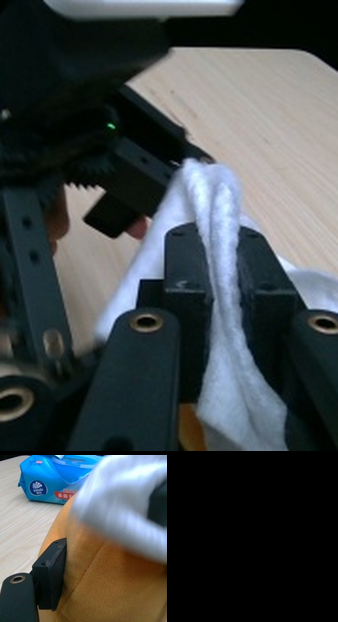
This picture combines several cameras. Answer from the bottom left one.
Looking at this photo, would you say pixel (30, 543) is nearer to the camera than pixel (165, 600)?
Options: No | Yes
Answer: No
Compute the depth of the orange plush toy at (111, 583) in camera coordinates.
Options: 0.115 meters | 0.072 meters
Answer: 0.072 meters
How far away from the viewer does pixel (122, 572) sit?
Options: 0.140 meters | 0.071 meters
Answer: 0.071 meters
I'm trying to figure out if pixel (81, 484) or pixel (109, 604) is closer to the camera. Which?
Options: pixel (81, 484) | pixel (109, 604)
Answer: pixel (109, 604)
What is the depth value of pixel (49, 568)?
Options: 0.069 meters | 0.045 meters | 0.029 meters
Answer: 0.069 meters
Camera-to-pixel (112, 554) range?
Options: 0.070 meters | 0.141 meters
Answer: 0.070 meters
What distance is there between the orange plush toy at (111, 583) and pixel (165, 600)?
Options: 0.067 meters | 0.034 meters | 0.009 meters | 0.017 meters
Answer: 0.034 meters
